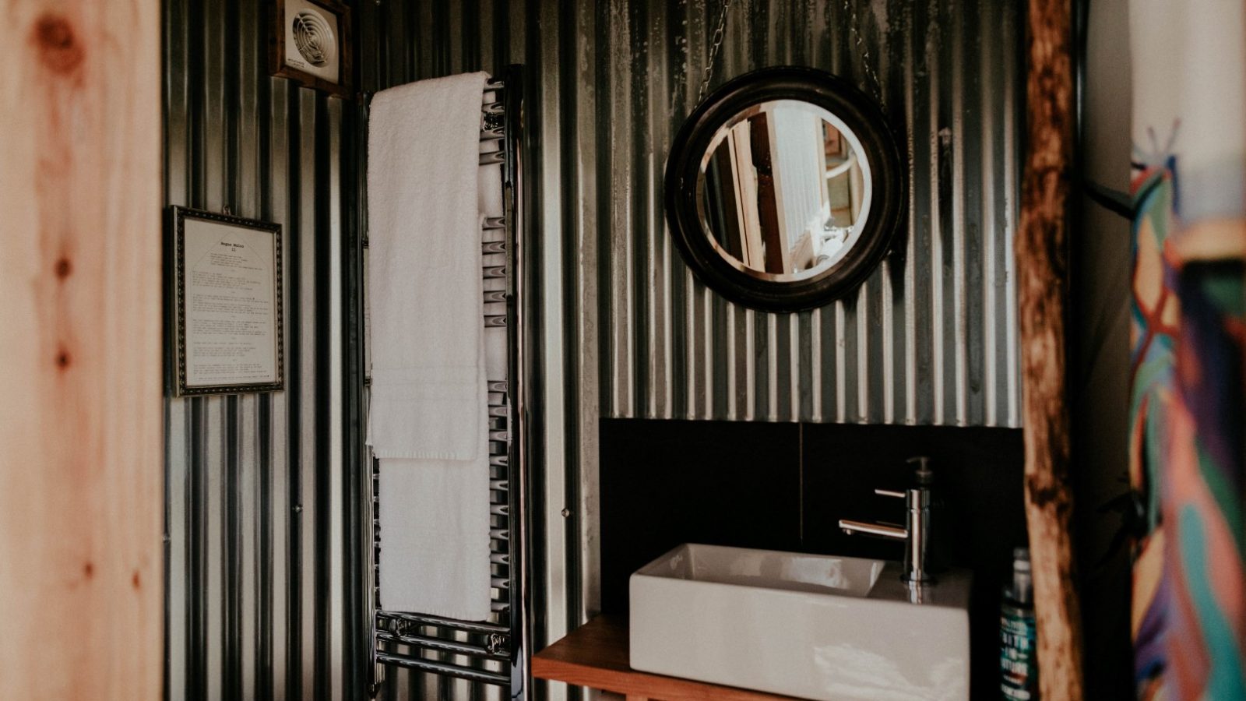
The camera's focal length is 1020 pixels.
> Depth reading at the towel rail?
174cm from the camera.
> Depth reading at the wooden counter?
142cm from the camera.
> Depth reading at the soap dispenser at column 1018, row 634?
125cm from the camera.
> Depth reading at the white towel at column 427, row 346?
174cm from the camera.
